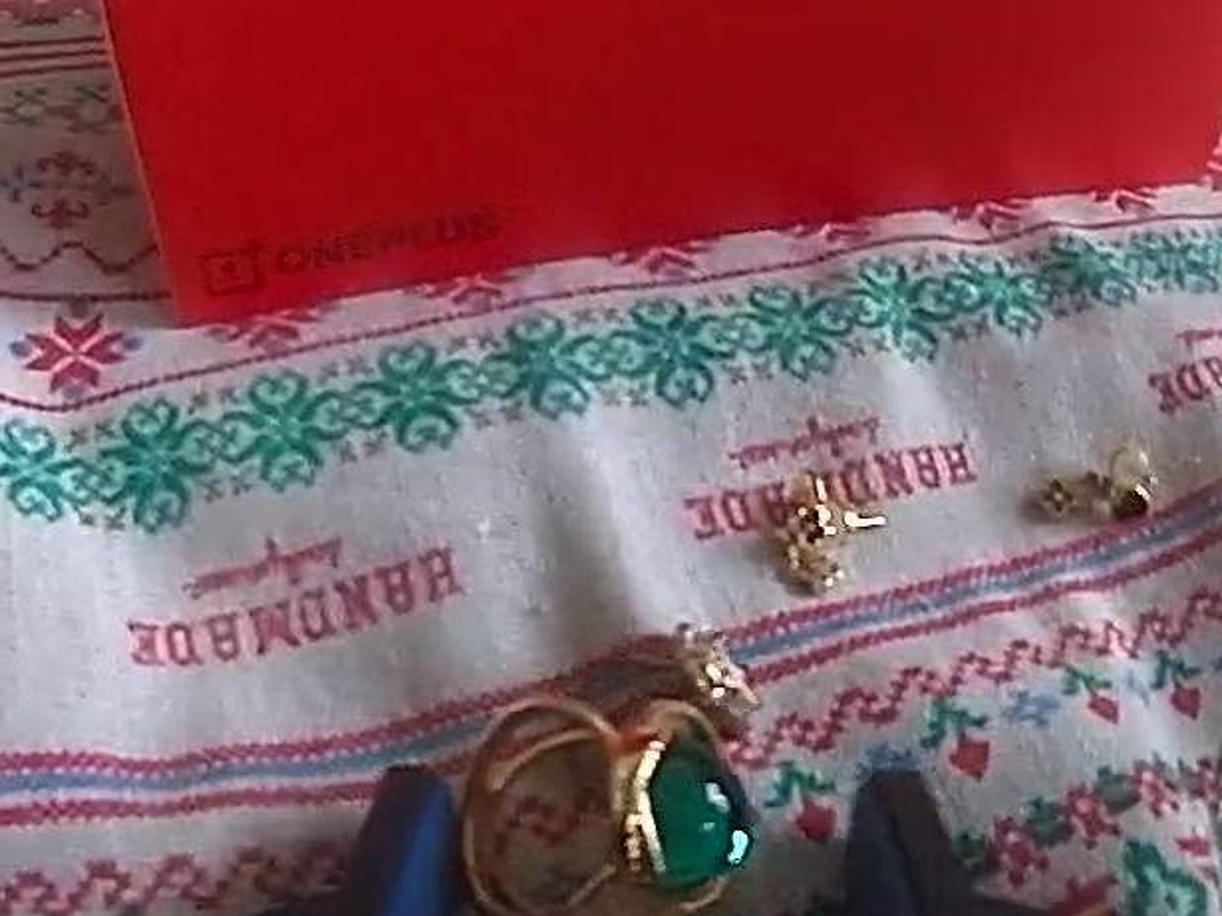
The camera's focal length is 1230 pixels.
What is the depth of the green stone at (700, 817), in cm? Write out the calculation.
Physical span: about 1.4 cm
Edges: (696, 741), (704, 886)
Span in pixels = sqrt((704 - 696)^2 + (886 - 741)^2) = 145 px
Depth = focal length * physical span / span in pixels = 1230 * 1.4 / 145 = 11.9 cm
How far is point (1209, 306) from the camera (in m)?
0.174
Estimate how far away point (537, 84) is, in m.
0.146
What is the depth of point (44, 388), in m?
0.149
